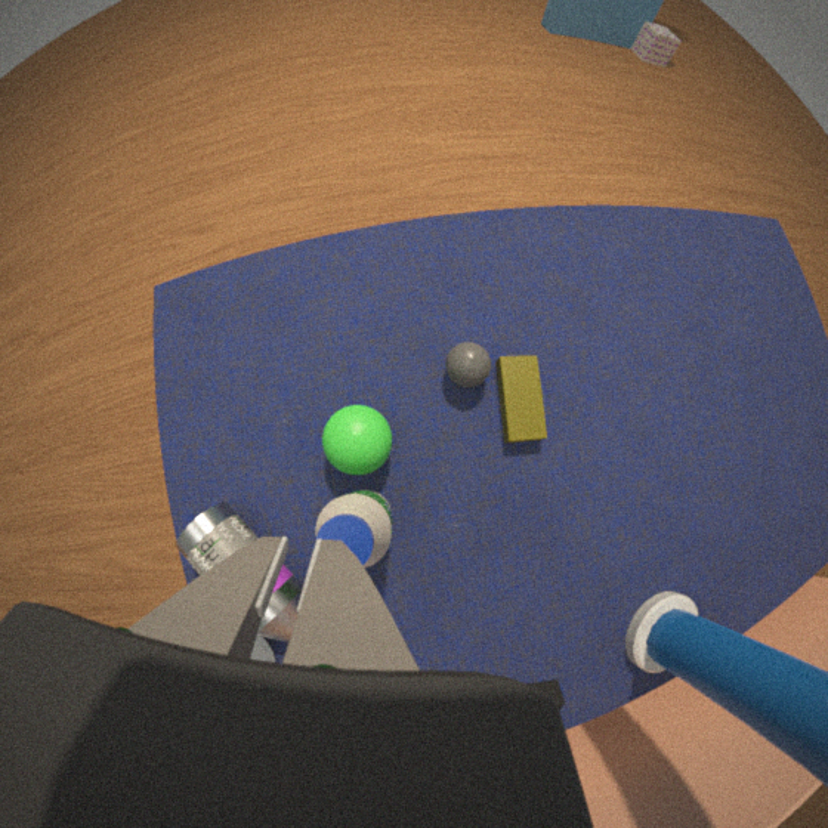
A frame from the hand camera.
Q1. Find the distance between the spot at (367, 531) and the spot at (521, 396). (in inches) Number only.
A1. 7.9

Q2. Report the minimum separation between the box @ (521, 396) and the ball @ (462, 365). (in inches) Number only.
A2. 0.4

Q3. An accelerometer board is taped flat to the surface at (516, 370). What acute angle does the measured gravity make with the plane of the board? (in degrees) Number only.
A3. 90

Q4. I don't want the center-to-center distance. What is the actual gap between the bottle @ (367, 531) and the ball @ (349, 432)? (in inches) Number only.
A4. 0.5

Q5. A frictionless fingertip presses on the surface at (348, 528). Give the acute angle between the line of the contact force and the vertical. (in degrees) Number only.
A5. 0

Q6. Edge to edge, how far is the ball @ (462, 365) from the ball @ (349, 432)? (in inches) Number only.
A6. 2.6

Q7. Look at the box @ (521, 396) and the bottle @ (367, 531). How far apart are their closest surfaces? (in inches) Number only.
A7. 4.6

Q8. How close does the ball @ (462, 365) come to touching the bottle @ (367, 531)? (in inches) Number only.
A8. 4.6

